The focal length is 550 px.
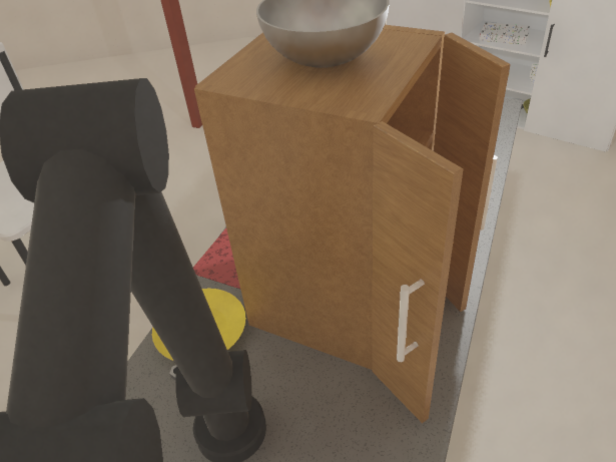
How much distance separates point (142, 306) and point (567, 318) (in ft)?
5.619

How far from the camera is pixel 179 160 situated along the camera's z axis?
2801 millimetres

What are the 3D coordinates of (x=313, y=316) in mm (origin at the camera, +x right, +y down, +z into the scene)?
(9, 149, 965)

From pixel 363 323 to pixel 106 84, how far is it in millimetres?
616

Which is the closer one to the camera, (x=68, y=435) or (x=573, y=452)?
(x=68, y=435)

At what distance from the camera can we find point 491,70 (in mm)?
751

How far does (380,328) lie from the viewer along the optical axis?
2.872 feet

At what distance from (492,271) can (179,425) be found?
4.860 ft

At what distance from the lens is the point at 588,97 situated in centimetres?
248.6

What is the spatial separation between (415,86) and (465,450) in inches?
45.13

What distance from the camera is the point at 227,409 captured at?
794 mm

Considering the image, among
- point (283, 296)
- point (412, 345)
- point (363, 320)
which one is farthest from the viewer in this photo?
point (283, 296)

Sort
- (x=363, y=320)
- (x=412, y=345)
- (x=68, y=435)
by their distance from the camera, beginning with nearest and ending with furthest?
(x=68, y=435), (x=412, y=345), (x=363, y=320)

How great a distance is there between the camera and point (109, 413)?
1.043 ft

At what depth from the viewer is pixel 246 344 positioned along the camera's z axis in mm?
1054

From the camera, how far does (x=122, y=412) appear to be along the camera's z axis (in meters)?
0.318

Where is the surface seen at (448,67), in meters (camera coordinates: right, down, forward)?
(0.212, -0.247, 0.836)

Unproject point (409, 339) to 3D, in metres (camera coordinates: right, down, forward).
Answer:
(0.149, 0.159, 0.810)

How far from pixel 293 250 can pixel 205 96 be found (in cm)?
27.1

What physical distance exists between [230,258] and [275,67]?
0.554m

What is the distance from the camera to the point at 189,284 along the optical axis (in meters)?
0.582

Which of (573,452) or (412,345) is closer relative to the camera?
(412,345)
